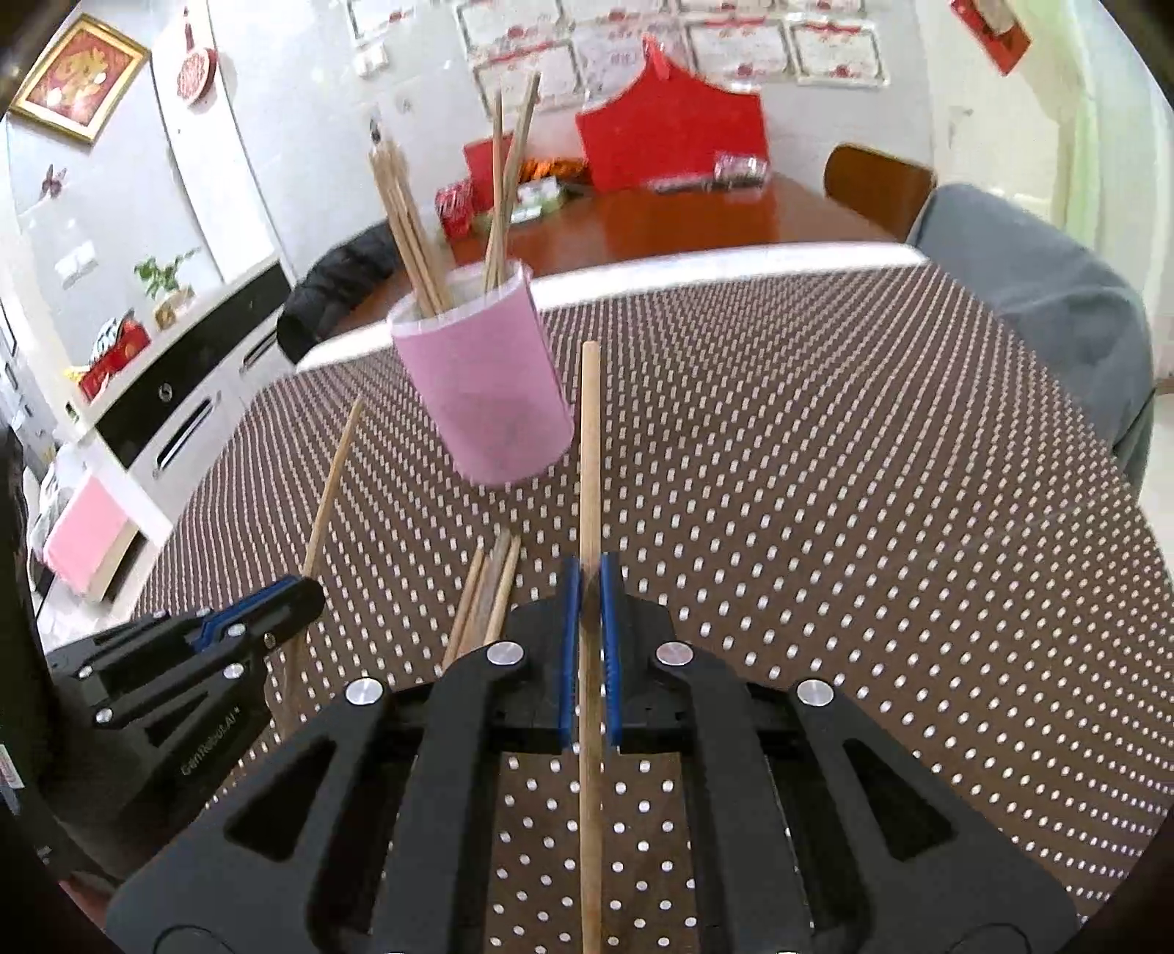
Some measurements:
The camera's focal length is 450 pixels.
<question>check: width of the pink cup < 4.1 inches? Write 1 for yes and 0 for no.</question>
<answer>1</answer>
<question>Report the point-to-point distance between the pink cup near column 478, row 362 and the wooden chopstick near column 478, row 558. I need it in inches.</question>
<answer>3.8 inches</answer>
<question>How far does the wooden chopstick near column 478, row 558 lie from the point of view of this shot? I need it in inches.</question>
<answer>8.7 inches</answer>
